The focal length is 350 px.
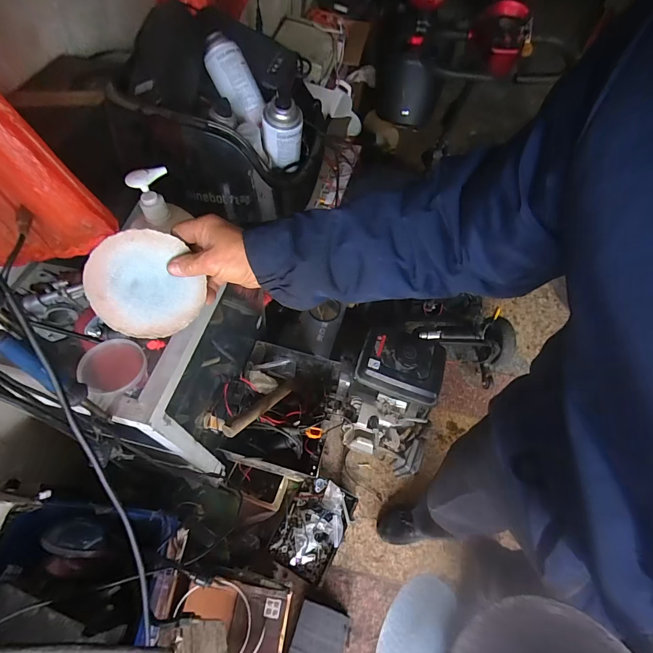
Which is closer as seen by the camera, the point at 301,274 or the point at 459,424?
the point at 301,274

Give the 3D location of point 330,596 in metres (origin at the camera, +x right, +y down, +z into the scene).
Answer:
(0.011, 0.770, 0.991)

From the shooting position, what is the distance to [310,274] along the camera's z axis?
36.6 centimetres

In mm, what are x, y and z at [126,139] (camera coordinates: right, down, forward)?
(-285, -266, 494)

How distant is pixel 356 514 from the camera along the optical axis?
1116mm

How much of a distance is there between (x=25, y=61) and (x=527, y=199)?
2.450 feet

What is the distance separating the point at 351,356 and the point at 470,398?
0.591 metres

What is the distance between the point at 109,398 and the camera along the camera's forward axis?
0.456 meters

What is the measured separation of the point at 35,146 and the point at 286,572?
111.8 cm

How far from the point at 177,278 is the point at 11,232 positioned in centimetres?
23.3

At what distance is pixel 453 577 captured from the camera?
3.552 feet

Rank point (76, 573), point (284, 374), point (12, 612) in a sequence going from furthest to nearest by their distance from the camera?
1. point (284, 374)
2. point (76, 573)
3. point (12, 612)

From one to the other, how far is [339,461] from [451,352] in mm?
652

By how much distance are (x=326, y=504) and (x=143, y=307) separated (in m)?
0.932

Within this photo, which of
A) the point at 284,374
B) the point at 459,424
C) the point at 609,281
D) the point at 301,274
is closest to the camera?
the point at 609,281

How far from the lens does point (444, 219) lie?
1.050 feet

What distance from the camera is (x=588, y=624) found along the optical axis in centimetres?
20.6

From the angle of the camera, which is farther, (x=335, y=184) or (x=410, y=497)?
(x=335, y=184)

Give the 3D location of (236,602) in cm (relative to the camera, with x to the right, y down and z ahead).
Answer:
(-17.4, 53.3, 67.2)

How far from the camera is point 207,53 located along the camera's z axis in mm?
514

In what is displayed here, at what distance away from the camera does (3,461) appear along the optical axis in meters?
0.666

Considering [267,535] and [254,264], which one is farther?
[267,535]

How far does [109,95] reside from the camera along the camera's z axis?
0.466 metres
